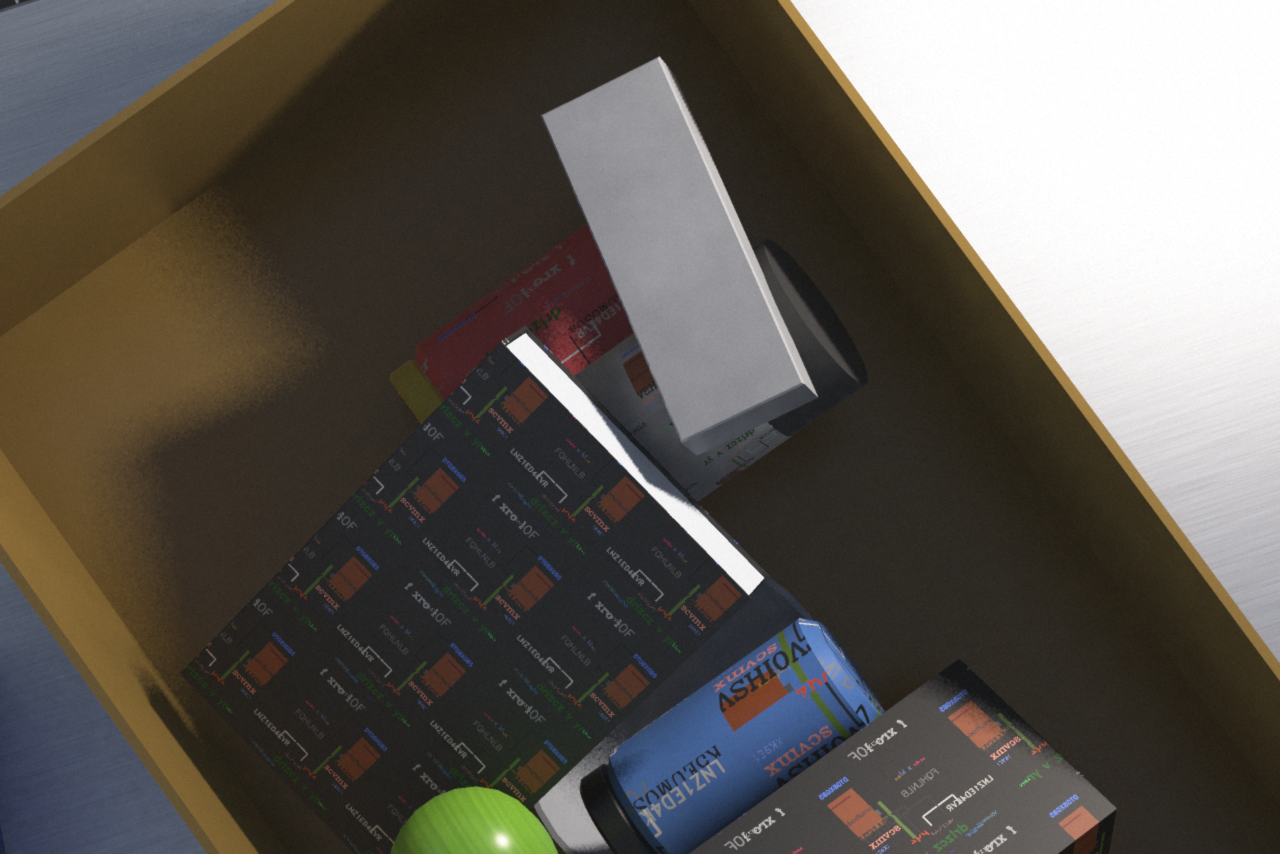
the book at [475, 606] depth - 1.44 metres
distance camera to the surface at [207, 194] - 1.63 metres
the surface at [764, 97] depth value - 1.62 metres
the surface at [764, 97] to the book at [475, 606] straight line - 0.32 metres
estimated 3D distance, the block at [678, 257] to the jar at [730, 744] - 0.22 metres
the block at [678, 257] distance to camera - 1.43 metres
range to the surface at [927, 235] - 1.46 metres
